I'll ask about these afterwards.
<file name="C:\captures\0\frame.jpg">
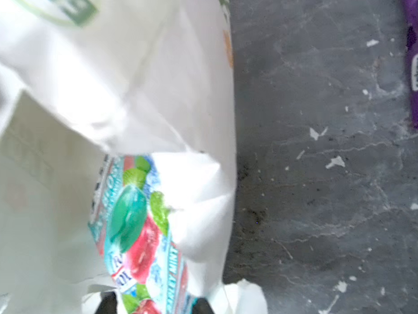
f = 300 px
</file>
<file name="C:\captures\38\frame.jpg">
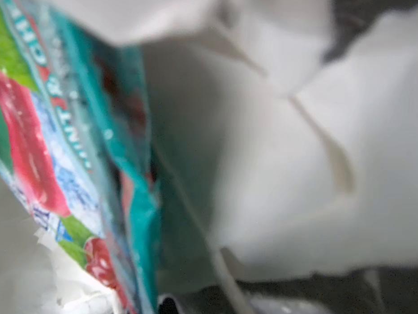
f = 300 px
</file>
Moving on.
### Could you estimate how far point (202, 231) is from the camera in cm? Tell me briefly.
The scene depth at point (202, 231) is 9.6 centimetres.

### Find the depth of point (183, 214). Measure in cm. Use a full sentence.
In this image, the depth of point (183, 214) is roughly 9.8 centimetres.

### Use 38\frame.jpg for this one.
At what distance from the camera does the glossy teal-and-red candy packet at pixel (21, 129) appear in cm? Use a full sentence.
The glossy teal-and-red candy packet at pixel (21, 129) appears at a camera distance of 7.9 centimetres.

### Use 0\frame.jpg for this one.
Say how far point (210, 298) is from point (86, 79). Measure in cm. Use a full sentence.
The real-world distance between point (210, 298) and point (86, 79) is approximately 11.9 centimetres.

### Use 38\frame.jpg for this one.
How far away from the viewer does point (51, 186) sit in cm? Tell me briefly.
The range from the camera to point (51, 186) is 8.5 centimetres.

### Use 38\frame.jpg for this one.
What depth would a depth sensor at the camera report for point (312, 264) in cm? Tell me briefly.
Looking through the camera, point (312, 264) is about 8.0 centimetres away.

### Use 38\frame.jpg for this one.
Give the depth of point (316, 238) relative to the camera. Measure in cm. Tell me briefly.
From the lens, point (316, 238) is about 7.8 centimetres away.

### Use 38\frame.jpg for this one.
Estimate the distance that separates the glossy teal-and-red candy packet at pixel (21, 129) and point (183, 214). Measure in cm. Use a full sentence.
The vector from the glossy teal-and-red candy packet at pixel (21, 129) to point (183, 214) has a length of 5.5 centimetres.

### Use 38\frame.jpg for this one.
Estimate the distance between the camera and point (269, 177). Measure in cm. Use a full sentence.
Relative to the camera, point (269, 177) sits at a depth of 8.2 centimetres.

